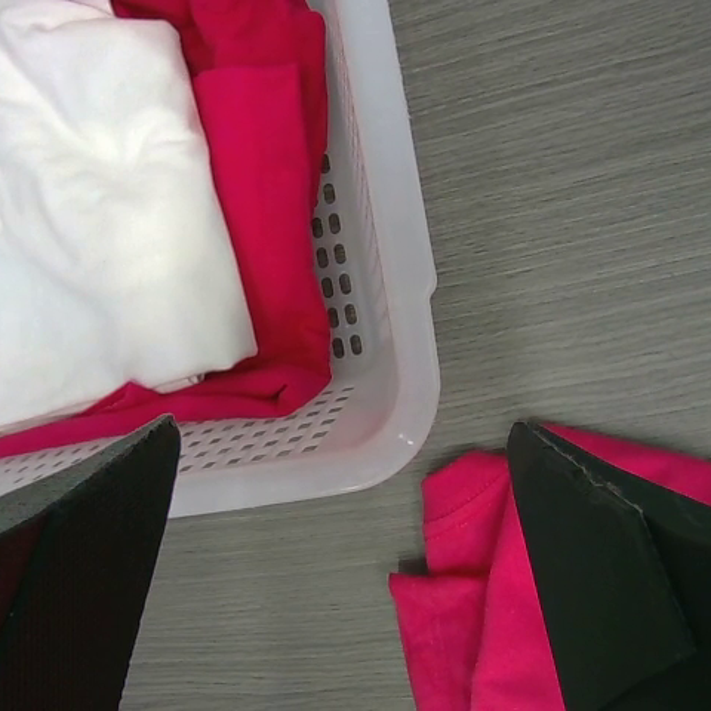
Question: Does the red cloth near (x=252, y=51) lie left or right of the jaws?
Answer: left

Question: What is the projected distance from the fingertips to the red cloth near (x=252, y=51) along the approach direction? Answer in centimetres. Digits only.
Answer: 18.9

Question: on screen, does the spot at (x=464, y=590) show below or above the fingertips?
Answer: below

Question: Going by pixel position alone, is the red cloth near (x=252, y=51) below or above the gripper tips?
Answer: above

